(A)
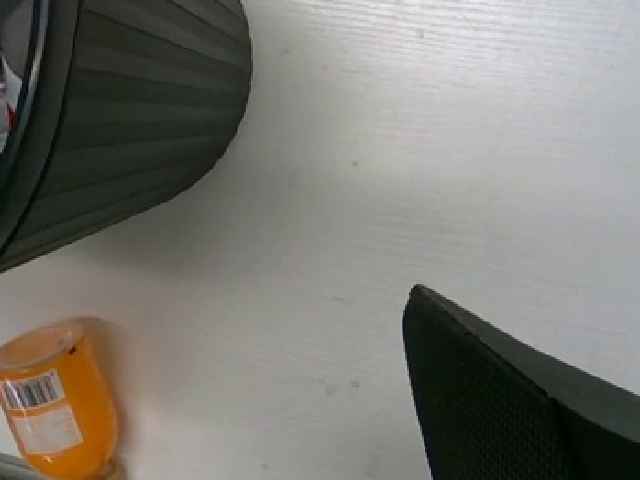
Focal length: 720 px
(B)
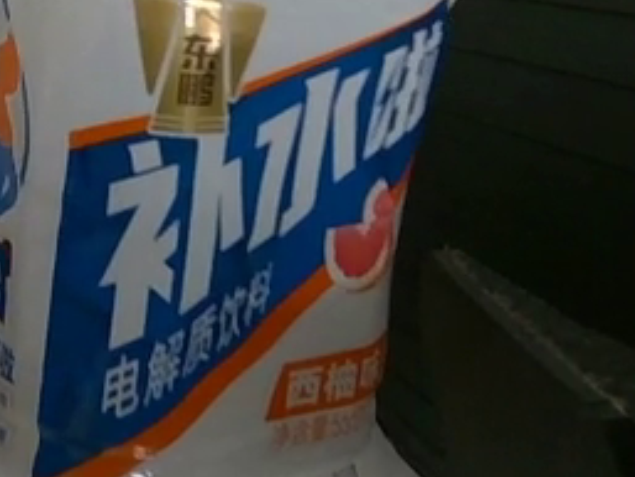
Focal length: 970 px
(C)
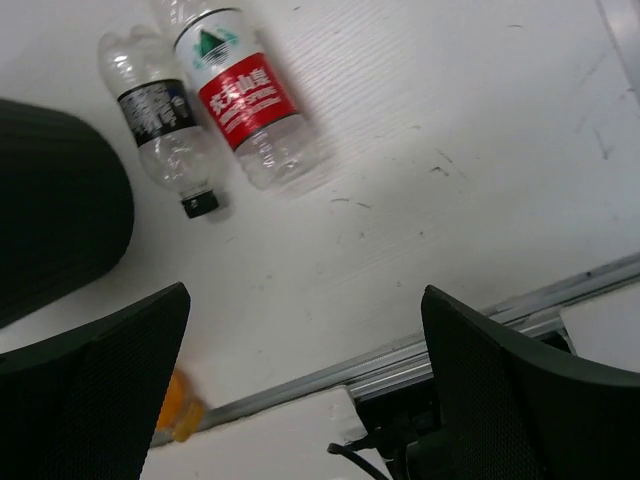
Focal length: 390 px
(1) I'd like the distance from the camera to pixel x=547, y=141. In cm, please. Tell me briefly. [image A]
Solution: Maybe 40.3 cm.
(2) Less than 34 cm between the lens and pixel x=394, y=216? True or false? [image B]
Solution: true
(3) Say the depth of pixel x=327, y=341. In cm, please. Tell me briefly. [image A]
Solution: 44.0 cm or so.
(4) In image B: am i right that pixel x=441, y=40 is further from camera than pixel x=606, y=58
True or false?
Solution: false
